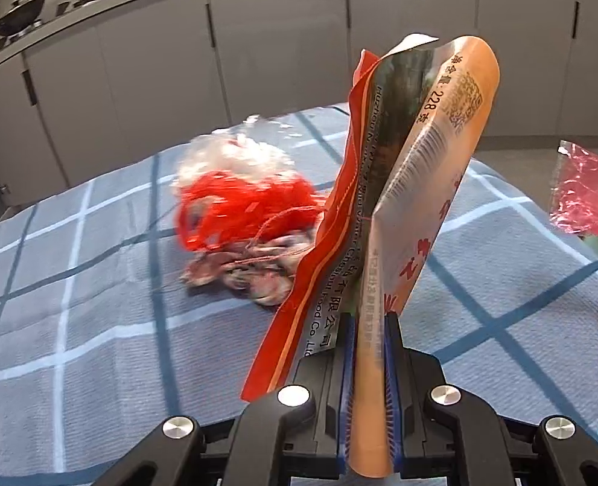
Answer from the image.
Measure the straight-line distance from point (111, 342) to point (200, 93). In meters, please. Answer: About 1.087 m apart.
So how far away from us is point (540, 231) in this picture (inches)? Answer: 10.5 in.
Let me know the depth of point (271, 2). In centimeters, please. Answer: Somewhere near 95.5 cm.
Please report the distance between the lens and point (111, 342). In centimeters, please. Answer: That's 25.3 cm.
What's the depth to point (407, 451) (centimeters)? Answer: It's 6.3 cm away.
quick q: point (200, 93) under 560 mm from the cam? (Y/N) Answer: N
